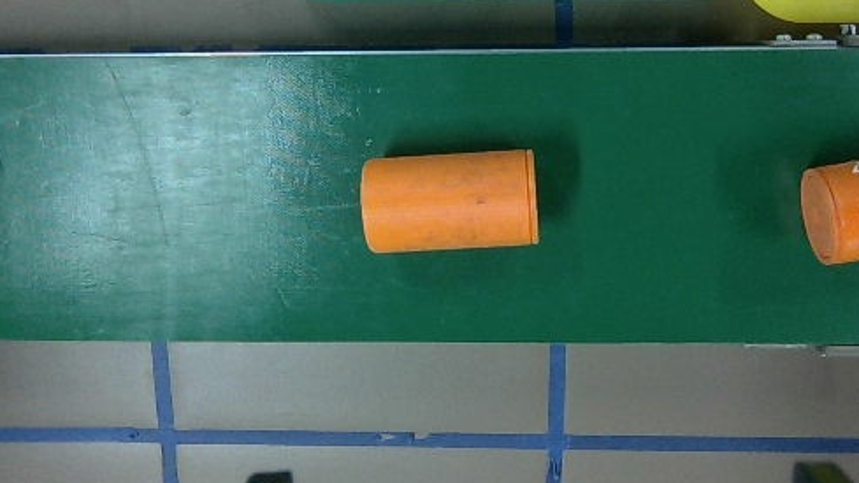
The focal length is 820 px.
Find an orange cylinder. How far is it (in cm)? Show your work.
Pixel: (448, 201)
Edge pixels: (363, 207), (535, 197)
Span in pixels = √((535 − 363)² + (207 − 197)²) = 172 px
Real span ≈ 8.0 cm
Depth = focal length × real span ÷ span in pixels = 820 × 8.0 ÷ 172 = 38.1 cm
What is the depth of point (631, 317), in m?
0.418
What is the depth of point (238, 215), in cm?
41.8
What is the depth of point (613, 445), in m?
0.507
